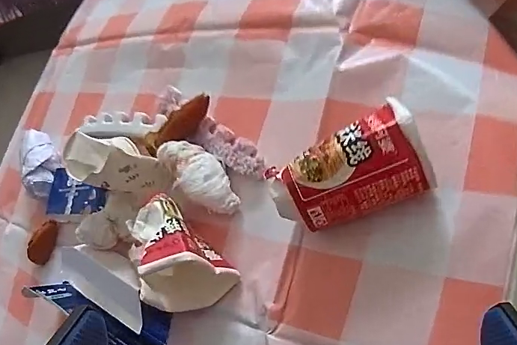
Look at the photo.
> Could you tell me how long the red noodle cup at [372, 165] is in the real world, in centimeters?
9.7cm.
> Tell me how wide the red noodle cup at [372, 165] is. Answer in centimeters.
5.4cm.
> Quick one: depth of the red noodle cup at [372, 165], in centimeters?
27.5cm.
